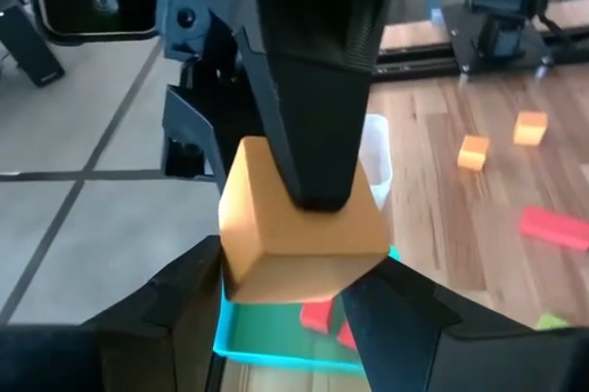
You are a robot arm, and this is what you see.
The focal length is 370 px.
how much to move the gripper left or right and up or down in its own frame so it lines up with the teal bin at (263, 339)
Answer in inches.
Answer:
right: 0.1, down: 9.5
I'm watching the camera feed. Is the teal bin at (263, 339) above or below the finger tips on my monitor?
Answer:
below
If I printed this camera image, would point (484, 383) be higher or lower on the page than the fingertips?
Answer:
lower
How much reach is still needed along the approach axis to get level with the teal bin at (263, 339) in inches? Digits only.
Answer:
9.2
